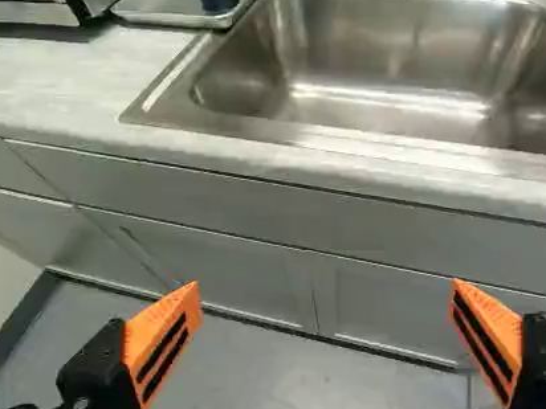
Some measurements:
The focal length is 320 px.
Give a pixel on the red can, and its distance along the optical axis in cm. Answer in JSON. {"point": null, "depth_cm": null}
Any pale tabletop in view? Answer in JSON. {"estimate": true}
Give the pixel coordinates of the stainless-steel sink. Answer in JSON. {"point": [418, 60]}
